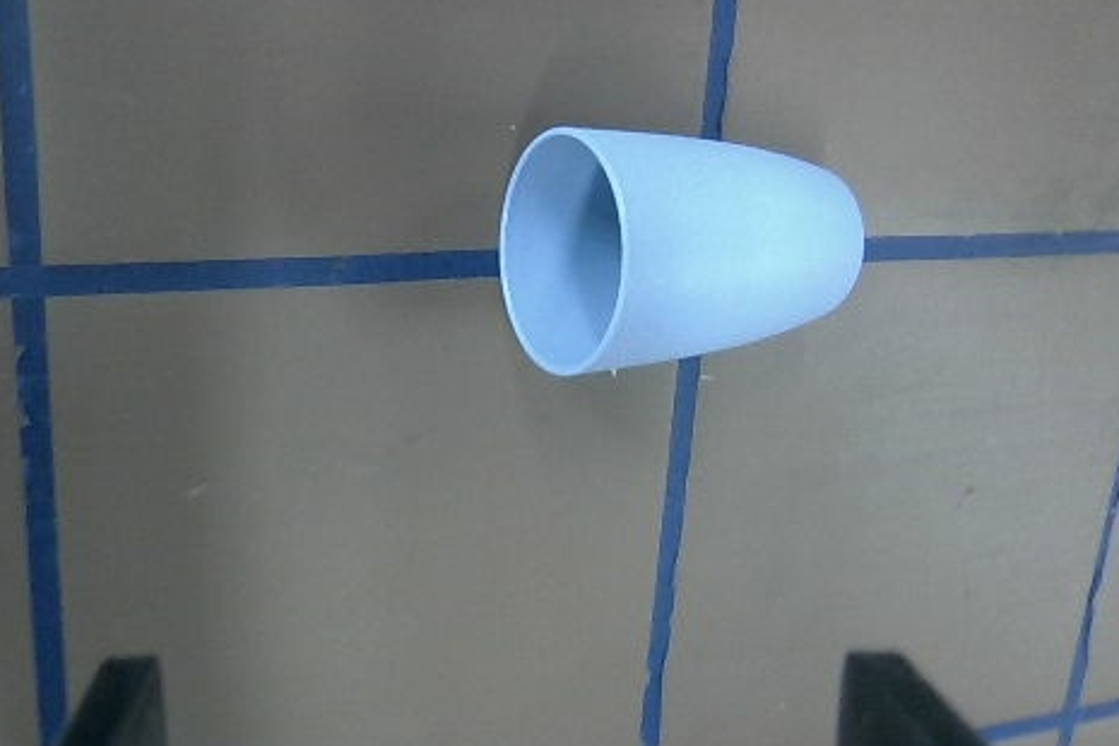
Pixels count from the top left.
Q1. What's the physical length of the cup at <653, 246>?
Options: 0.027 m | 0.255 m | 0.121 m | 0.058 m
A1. 0.121 m

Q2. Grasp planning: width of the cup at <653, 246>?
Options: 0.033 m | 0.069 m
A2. 0.069 m

